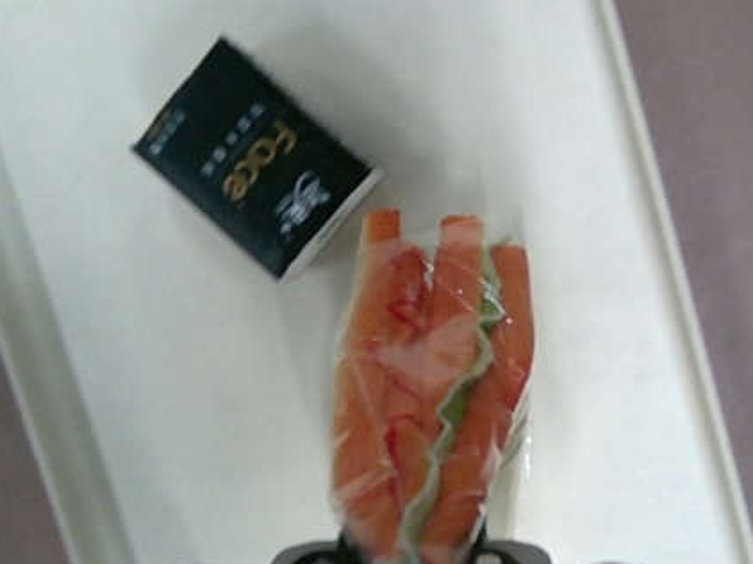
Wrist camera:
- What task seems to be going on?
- The gripper seems to be picking up or putting down an item on a white surface.
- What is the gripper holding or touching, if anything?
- a clear-wrapped orange and green food-like item
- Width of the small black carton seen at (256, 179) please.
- 0.051 m
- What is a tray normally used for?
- holding or carrying things
